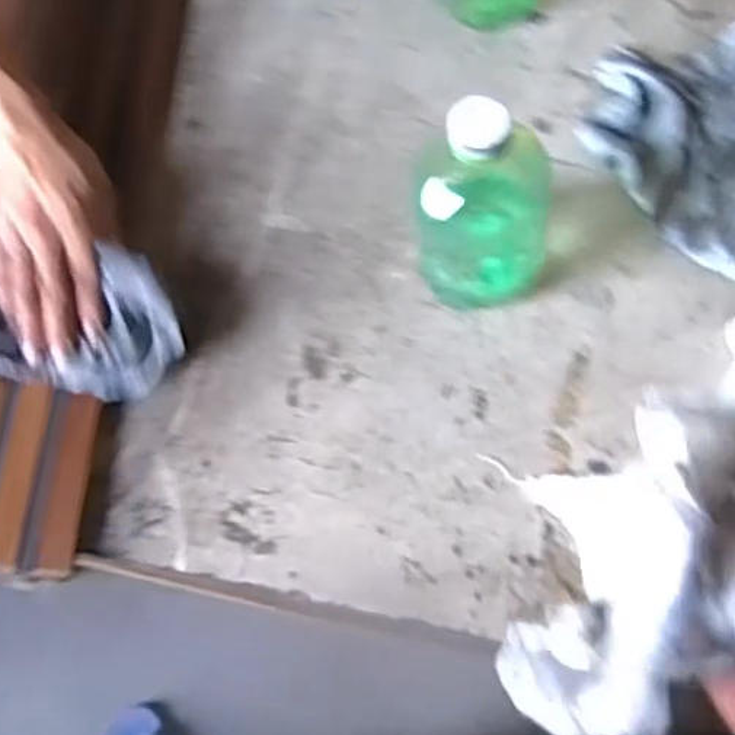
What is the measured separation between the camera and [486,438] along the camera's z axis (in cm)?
57.8

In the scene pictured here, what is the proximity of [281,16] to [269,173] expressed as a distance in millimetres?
162

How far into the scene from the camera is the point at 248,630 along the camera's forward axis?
1305 mm

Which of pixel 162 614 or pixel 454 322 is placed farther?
pixel 162 614

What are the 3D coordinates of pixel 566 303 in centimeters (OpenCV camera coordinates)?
(14.8, -4.8, 61.6)

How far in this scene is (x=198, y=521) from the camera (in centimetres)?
55.6

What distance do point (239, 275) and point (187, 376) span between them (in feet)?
0.280

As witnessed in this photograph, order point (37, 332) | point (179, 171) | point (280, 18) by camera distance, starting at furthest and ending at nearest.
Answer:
point (280, 18), point (179, 171), point (37, 332)

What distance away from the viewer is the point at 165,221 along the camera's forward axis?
0.612m

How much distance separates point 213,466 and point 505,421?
0.672ft

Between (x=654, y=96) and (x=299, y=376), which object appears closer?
(x=299, y=376)

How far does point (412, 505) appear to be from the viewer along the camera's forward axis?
0.560 metres

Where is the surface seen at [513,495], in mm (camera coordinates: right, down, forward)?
(98, 86, 566)

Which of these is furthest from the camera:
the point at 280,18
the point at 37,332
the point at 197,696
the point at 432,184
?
the point at 197,696

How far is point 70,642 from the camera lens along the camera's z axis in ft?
4.282

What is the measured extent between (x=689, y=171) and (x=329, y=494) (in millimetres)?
374

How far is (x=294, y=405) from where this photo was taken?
58.3 centimetres

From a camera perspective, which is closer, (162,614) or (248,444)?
(248,444)

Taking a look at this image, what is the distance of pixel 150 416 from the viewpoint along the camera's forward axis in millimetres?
572

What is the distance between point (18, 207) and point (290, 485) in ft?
0.893

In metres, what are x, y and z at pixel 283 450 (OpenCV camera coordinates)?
(-0.059, 0.056, 0.572)

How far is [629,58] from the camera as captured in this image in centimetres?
68.1

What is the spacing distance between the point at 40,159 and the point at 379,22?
0.314 meters
